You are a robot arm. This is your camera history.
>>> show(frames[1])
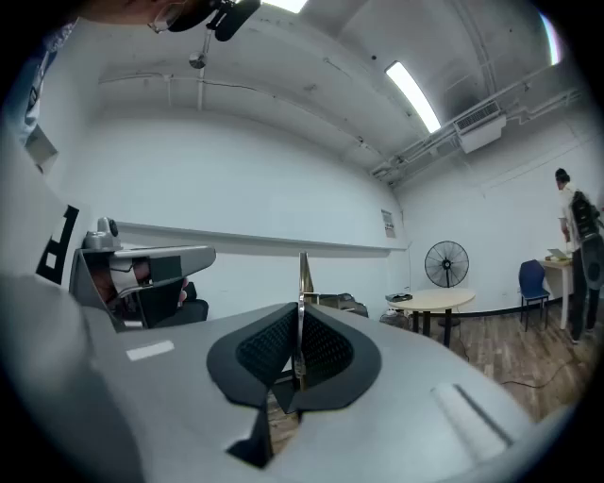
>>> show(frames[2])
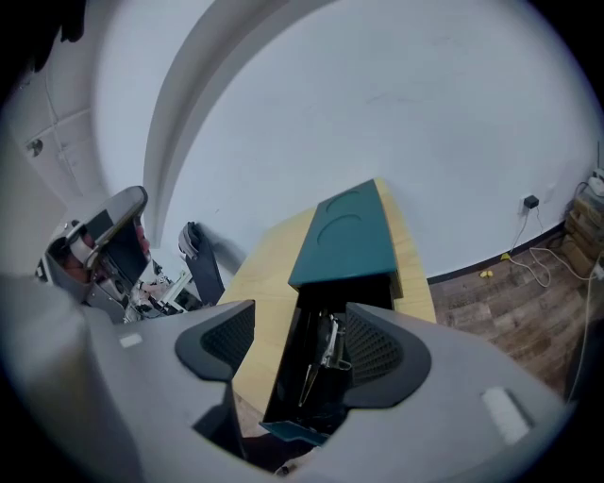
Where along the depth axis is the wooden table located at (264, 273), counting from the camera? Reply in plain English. Approximately 0.43m.
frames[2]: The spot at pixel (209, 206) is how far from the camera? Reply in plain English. It's roughly 0.79m from the lens.
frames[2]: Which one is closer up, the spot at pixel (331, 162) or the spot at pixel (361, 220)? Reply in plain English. The spot at pixel (361, 220) is the nearer one.
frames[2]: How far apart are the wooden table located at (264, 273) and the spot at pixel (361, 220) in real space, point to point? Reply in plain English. About 0.34m.
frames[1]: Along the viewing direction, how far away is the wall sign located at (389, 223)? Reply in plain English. I'd say 2.63m.
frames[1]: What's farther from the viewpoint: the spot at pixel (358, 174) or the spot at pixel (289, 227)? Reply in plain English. the spot at pixel (358, 174)
